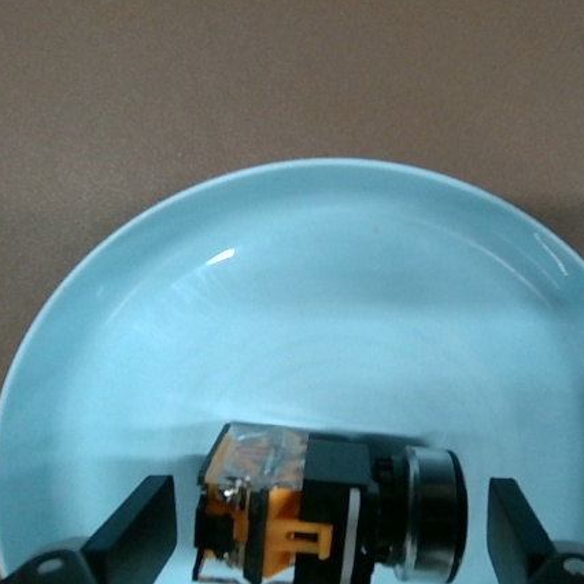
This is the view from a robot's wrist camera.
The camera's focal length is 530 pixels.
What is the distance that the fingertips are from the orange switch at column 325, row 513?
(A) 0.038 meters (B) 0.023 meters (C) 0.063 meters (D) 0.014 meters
A
